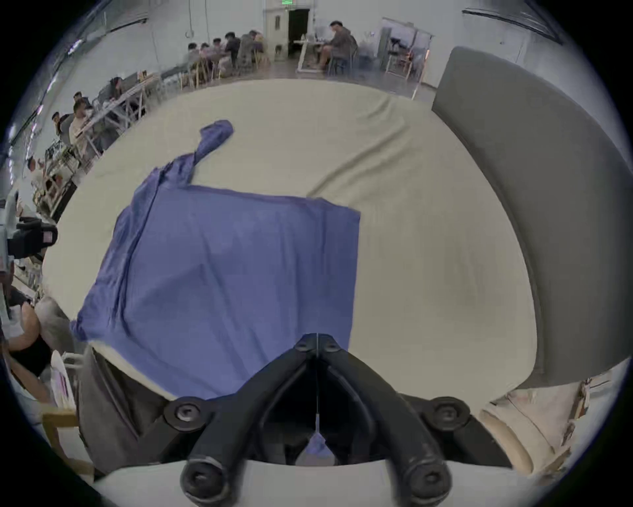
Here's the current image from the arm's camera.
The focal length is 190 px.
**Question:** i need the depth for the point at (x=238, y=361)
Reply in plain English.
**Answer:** That's 8.2 inches.

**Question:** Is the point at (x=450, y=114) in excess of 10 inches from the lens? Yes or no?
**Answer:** yes

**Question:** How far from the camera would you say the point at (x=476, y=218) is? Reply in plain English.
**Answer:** Close to 14.0 inches.

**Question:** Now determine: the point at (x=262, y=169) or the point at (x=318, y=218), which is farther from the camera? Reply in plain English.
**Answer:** It would be the point at (x=262, y=169).

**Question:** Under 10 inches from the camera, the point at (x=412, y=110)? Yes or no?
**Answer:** no

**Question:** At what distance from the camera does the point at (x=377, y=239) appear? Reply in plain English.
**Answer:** Its depth is about 12.0 inches.

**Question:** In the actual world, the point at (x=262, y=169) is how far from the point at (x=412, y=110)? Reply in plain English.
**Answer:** Estimated: 33.9 inches.

